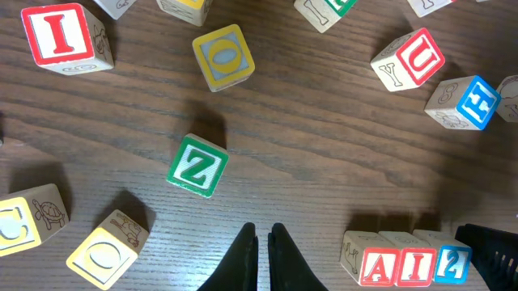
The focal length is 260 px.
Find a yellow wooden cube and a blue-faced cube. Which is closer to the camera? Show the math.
Yellow wooden cube: pixel (222, 52), depth ≈ 15.5 cm
Blue-faced cube: pixel (464, 100), depth ≈ 18.9 cm
Compare the depths: 15.5 < 18.9
Answer: yellow wooden cube
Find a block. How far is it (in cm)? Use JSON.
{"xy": [65, 31], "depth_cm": 13.9}
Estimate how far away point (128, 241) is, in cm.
16.0
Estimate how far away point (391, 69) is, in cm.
18.9
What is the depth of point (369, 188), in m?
0.21
